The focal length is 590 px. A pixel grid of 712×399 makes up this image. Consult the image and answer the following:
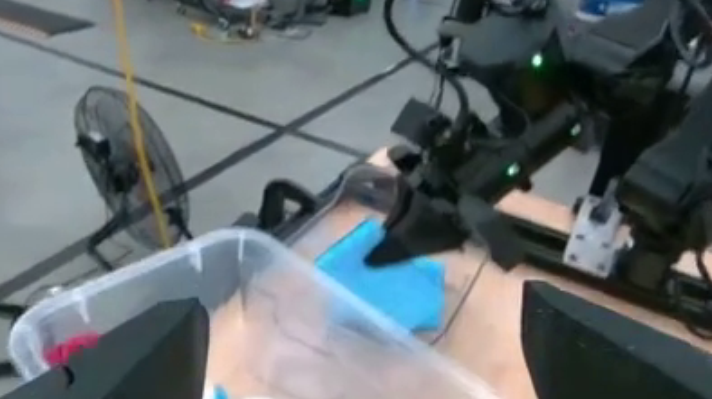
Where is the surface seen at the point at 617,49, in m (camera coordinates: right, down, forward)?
(0.198, -0.115, 0.466)

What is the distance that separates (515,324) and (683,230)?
197mm

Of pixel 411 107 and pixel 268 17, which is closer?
pixel 411 107

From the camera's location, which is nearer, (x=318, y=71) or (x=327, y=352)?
(x=327, y=352)

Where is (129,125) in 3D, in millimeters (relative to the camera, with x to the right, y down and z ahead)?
(-637, -208, 1590)

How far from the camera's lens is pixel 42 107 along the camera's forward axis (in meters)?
2.868

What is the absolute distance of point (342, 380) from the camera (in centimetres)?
42.1

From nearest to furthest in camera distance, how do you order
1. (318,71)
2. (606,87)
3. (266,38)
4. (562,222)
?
(606,87) < (562,222) < (318,71) < (266,38)

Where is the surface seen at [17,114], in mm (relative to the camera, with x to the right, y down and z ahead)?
(-1693, -425, 2773)

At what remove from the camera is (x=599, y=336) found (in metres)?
0.084

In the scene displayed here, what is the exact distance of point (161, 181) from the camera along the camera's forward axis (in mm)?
1605

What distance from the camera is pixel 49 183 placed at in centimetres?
227.8

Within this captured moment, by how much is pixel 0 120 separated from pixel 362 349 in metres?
2.925

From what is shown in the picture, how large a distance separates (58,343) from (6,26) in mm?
4406

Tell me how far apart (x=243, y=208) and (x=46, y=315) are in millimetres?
2003

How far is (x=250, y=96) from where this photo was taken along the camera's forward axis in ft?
10.894

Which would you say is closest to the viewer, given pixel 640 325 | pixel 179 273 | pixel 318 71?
pixel 640 325

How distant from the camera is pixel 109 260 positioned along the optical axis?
190.4 cm

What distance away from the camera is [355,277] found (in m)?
0.595

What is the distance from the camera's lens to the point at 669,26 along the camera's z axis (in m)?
0.471

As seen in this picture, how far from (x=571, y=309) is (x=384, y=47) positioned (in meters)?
4.447

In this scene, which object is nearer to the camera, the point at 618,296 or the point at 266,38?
the point at 618,296

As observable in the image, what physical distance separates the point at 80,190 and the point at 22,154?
1.461ft
